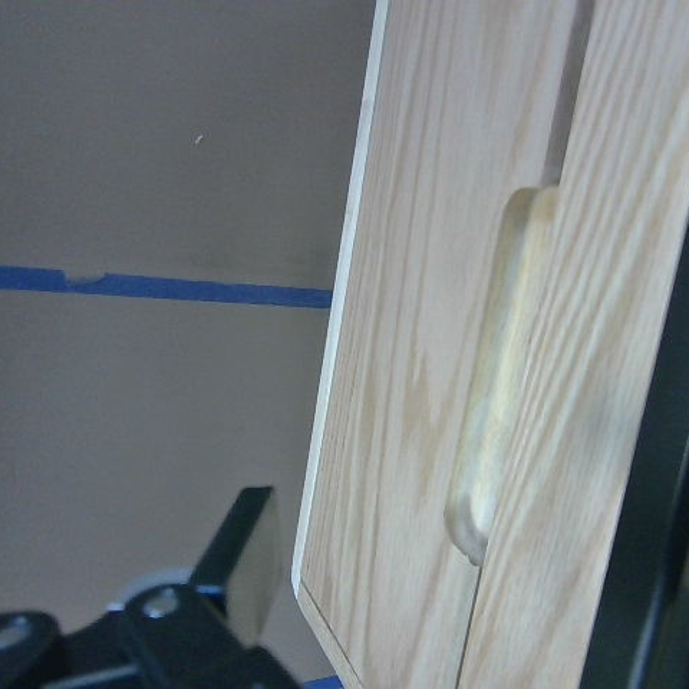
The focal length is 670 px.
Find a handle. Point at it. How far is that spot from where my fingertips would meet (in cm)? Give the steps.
Where the fingertips would meet: pixel (479, 505), depth ≈ 15.9 cm
Handle: pixel (523, 247), depth ≈ 21.5 cm
Ahead = object depth − fingertip depth = 21.5 − 15.9 = 5.6 cm
Right of the fingertips ≈ 1.8 cm
Down from the fingertips ≈ -6.9 cm
Total distance = √(ahead² + right² + down²) = √(5.6² + 1.8² + (-6.9)²) = 9.1 cm
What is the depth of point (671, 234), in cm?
16.6
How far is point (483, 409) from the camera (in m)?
0.23
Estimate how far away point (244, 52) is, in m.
0.30
